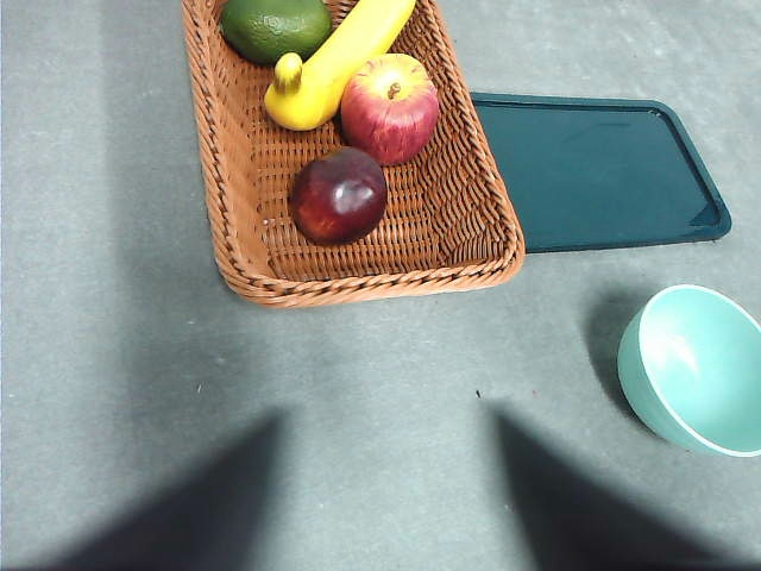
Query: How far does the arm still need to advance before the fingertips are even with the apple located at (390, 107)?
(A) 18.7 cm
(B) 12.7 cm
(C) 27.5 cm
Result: (C) 27.5 cm
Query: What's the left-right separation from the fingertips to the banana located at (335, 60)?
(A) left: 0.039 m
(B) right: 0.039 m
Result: (A) left: 0.039 m
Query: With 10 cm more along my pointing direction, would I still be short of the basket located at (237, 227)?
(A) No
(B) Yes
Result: (B) Yes
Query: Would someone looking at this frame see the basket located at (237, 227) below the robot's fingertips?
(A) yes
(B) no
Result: (B) no
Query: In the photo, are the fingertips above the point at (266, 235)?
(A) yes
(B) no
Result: (B) no
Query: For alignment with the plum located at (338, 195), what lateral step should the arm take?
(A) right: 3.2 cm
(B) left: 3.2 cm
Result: (B) left: 3.2 cm
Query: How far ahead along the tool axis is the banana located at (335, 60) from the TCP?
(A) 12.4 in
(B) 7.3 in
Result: (A) 12.4 in
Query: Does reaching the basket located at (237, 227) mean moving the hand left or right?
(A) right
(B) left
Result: (B) left
